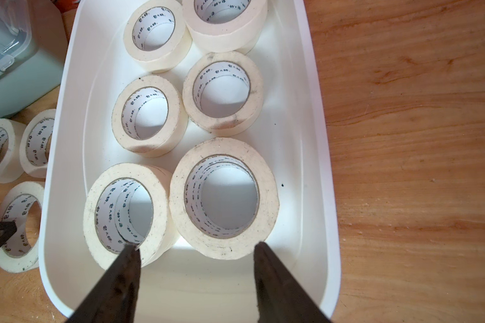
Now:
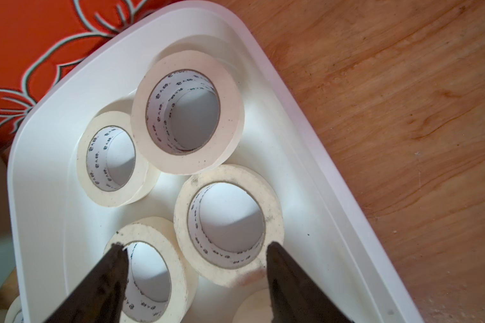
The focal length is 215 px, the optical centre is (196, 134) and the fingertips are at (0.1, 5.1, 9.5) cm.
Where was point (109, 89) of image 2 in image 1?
out of view
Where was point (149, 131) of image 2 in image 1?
[194, 5]
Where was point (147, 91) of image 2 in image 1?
out of view
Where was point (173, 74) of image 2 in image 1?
out of view
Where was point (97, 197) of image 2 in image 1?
[132, 52]
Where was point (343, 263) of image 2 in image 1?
[293, 149]
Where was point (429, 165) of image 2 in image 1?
[376, 101]
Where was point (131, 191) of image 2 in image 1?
[161, 54]
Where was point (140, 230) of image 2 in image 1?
[157, 80]
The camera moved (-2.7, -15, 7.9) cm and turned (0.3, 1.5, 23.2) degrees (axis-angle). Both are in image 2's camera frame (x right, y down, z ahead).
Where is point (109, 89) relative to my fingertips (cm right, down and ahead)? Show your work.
In image 1: out of view, so can't triangulate
Depth ≈ 28.8 cm
Right of the camera ≈ -11.7 cm
Down from the camera ≈ -5.6 cm
Offset = (right, down, depth) − fingertips = (-11.7, -5.6, 28.8) − (0.1, 5.1, 9.5) = (-11.8, -10.7, 19.3) cm
Between the fingers? no
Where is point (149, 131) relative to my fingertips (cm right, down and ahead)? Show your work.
In image 1: (194, 5)
Lens distortion: small, but non-square pixels can throw off triangulation
Depth ≈ 22.5 cm
Right of the camera = (x − centre x) × depth / focal length = (149 − 196) × 22.5 / 215 = -4.9 cm
Down from the camera = (y − centre y) × depth / focal length = (131 − 134) × 22.5 / 215 = -0.3 cm
Offset = (right, down, depth) − fingertips = (-4.9, -0.3, 22.5) − (0.1, 5.1, 9.5) = (-5.0, -5.4, 13.0) cm
Between the fingers? no
